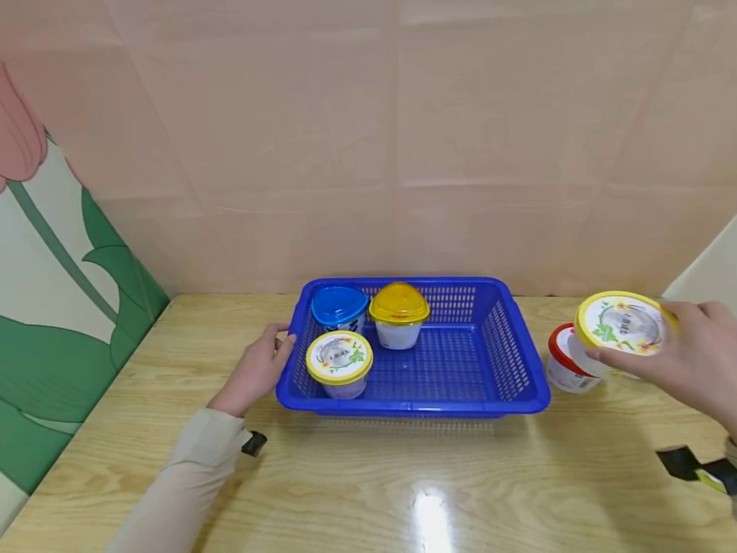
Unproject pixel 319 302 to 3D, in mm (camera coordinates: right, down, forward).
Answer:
(-80, 47, 594)

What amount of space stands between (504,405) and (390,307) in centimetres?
21.9

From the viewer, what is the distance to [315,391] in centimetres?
56.2

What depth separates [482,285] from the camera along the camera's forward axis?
631mm

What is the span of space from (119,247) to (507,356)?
692 millimetres

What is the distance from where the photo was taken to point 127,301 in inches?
26.07

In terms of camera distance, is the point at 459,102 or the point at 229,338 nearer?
the point at 459,102

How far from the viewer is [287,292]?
785 millimetres

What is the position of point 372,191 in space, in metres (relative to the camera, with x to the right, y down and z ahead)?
(0.007, -0.148, 0.571)

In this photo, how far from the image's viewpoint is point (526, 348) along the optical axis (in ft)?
1.675

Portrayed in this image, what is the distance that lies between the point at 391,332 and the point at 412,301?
0.077 metres

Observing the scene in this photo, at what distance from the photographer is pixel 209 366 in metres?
0.639

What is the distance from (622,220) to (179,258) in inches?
31.35

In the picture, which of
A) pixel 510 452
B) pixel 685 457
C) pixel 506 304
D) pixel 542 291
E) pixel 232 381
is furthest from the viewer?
pixel 542 291

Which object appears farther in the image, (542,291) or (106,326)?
(542,291)

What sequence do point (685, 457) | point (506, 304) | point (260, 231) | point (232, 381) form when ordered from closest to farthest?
point (685, 457), point (232, 381), point (506, 304), point (260, 231)

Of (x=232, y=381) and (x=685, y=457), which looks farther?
(x=232, y=381)

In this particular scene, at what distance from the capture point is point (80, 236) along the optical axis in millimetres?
556

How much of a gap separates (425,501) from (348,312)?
299 mm

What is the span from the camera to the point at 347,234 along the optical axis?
0.644 metres

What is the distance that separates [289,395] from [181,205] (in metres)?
0.391

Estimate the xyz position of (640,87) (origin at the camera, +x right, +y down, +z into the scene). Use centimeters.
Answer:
(33.1, -25.6, 45.1)

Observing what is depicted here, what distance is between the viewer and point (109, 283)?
0.609 meters
